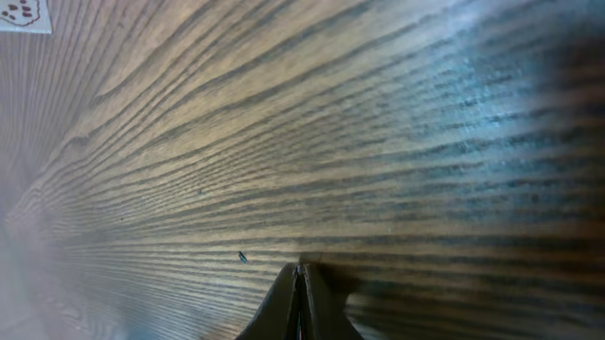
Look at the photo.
Give me the depth of the surface at (93,266).
10.6 inches
So how far away from us is the surface at (128,221) in this picture?
7.3 inches
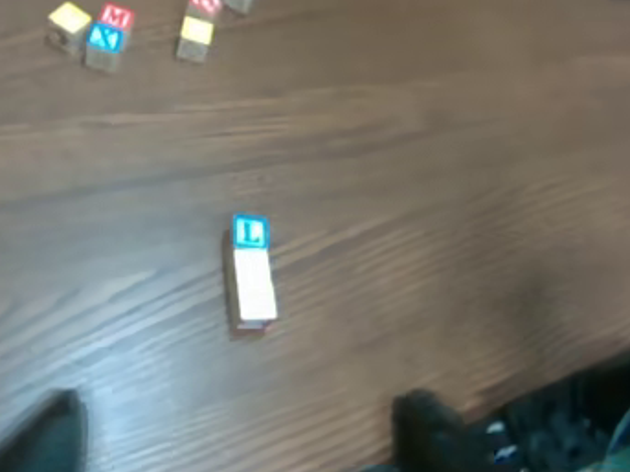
Give me the depth of the surface at (340,146).
25.1 inches
So how far away from us is the surface at (405,307) in this picture?
22.8 inches
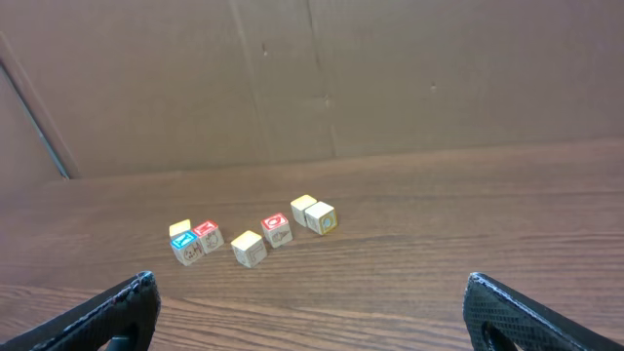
Give me the depth of the surface at (93,163).
34.7 inches
So how far away from us is the surface at (442,184) in this picture?
18.6 inches
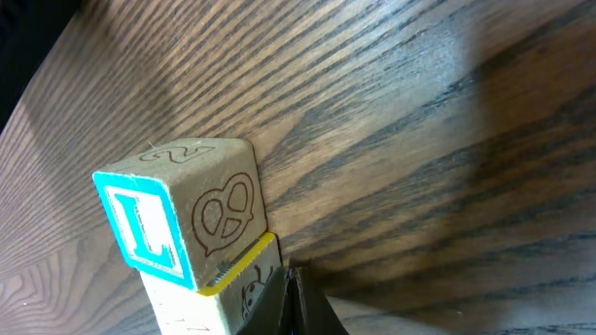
Give me the depth of the surface at (150,173).
2.7 inches
So how far away from us is the surface at (236,23) in this picture?
3.0 inches
